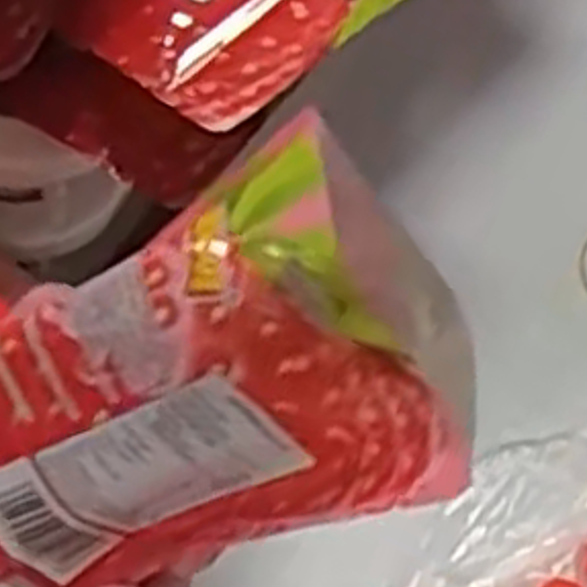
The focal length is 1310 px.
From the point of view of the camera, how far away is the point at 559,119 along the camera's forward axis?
0.630m

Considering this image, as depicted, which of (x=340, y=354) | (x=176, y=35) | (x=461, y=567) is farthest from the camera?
(x=461, y=567)

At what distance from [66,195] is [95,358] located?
16.7cm

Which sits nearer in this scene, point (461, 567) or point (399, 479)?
point (399, 479)

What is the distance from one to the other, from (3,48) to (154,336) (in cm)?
15.7

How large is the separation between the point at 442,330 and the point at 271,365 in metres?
0.071

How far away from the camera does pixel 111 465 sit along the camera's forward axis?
36.9cm

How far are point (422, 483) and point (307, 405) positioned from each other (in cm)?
3.8

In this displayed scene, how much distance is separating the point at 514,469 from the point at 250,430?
0.676 ft

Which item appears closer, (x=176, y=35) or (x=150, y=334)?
(x=150, y=334)

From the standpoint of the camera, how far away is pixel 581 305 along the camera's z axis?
1.903 feet

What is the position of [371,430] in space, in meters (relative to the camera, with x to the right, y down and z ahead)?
(0.021, 0.038, 0.365)

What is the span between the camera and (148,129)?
0.454 m

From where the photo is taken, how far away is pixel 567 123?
2.064ft

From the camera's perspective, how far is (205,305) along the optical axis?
343mm

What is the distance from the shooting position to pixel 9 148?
0.459 meters

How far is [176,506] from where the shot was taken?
38.8 cm

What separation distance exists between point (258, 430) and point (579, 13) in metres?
0.367

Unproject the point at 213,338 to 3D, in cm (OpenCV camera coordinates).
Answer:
(-2.1, 1.2, 34.4)

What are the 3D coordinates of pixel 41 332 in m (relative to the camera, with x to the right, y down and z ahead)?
(-0.070, 0.011, 0.363)

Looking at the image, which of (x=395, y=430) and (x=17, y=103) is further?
(x=17, y=103)

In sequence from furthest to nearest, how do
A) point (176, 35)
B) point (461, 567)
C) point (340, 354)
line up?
point (461, 567) → point (176, 35) → point (340, 354)

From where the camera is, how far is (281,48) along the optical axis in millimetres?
418
